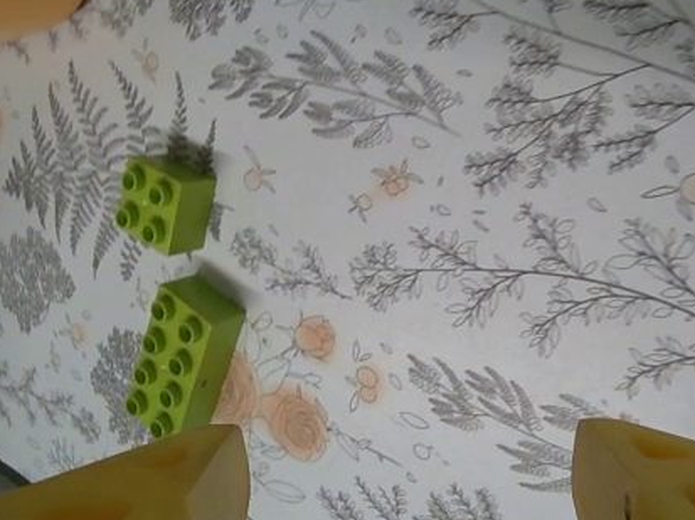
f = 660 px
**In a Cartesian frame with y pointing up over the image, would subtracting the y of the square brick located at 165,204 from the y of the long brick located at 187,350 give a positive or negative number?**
negative

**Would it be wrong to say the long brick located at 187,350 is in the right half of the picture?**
yes

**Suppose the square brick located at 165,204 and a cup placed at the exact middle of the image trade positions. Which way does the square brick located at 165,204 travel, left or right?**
right

